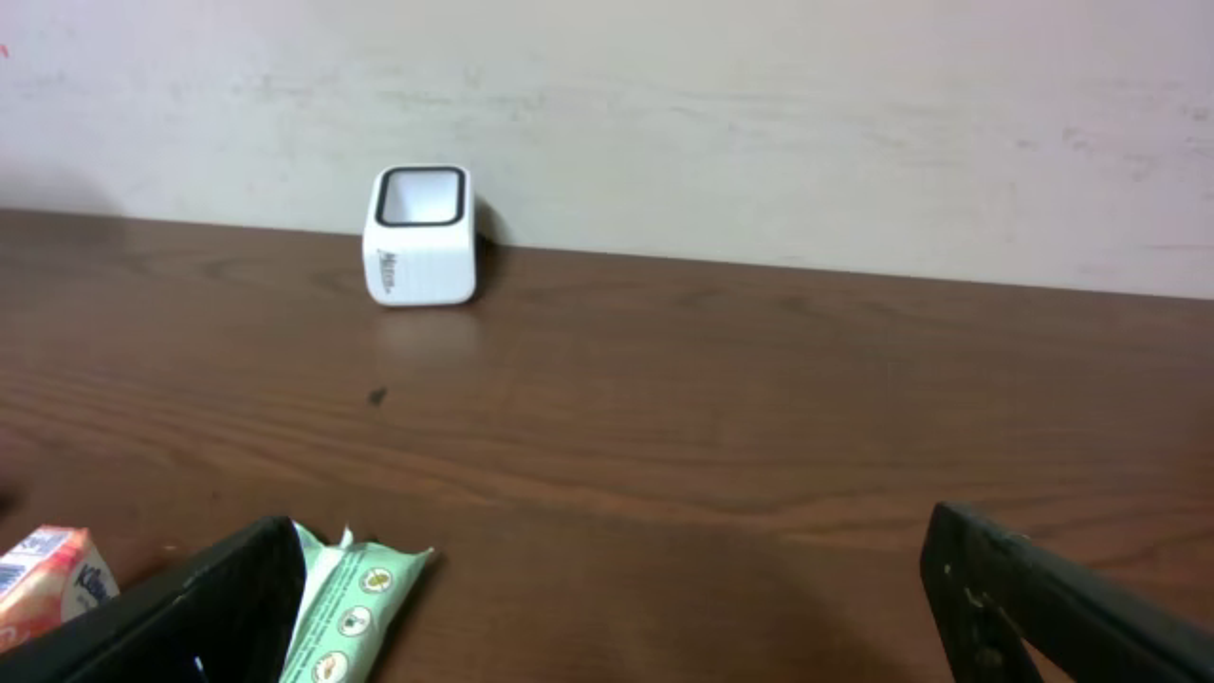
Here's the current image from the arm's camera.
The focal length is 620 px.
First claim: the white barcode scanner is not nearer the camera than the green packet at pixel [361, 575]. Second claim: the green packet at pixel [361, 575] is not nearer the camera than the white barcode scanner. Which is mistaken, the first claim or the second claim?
The second claim.
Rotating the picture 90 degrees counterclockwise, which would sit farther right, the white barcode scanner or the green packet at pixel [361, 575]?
The green packet.
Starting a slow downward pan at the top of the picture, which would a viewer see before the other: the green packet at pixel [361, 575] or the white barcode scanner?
The white barcode scanner.
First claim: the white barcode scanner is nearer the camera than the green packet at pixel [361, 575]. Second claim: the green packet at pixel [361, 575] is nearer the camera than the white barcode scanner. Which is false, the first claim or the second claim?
The first claim.
